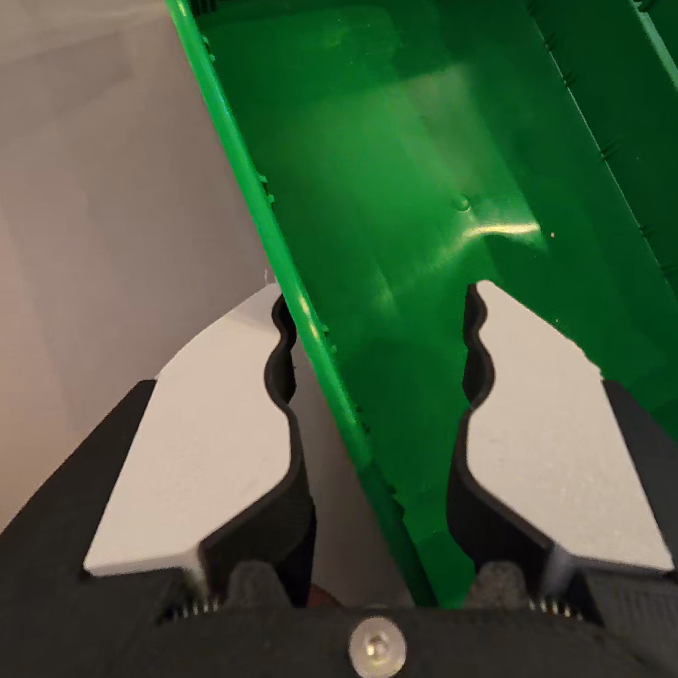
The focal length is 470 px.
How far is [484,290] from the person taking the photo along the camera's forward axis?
0.383 feet

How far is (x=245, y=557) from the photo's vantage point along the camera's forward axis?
7.0 centimetres

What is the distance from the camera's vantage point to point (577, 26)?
220 millimetres

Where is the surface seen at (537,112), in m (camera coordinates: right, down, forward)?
(0.105, -0.120, 0.233)

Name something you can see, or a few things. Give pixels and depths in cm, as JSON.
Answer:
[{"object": "green box", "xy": [396, 141], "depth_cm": 22.1}, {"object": "grey table", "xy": [5, 128], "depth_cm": 20.4}]

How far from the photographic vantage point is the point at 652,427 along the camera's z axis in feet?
0.249

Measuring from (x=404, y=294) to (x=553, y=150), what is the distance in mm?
116

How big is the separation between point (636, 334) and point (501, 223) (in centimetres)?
8.8

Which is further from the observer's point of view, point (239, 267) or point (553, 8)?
point (553, 8)

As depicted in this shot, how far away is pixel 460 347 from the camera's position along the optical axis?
20.9cm

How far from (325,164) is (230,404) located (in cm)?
15.7

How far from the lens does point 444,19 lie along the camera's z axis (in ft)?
0.769

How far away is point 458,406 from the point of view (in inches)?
8.09

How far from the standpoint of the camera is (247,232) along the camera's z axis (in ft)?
0.689

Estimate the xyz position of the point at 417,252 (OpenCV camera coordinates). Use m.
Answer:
(0.037, -0.040, 0.213)

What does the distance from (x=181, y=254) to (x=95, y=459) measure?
0.459 feet

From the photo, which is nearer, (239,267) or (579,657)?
(579,657)
